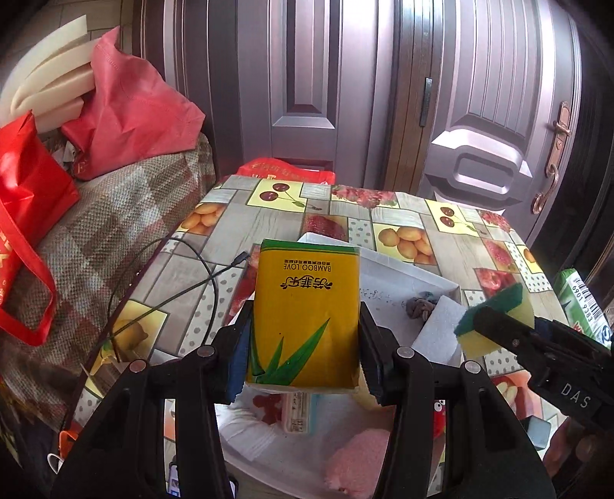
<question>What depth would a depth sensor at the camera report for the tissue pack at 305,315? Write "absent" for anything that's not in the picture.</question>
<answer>approximately 0.098 metres</answer>
